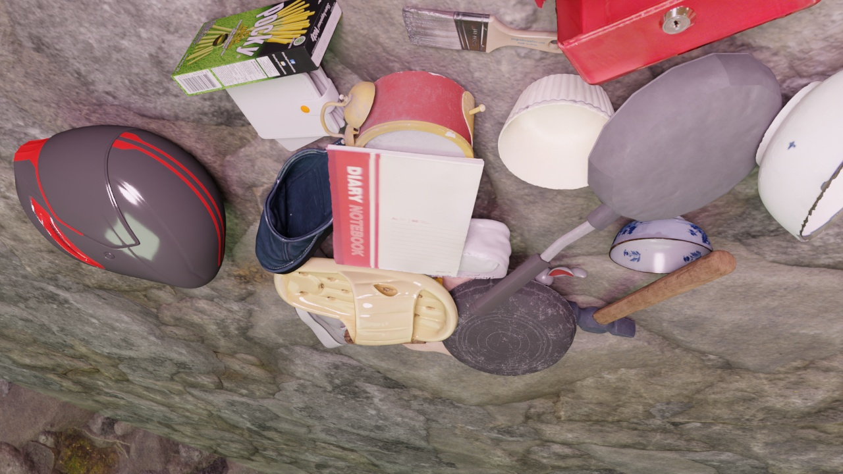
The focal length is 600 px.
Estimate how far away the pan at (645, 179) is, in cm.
57.9
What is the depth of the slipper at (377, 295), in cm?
80.4
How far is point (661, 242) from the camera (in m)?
0.68
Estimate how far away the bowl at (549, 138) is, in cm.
58.1
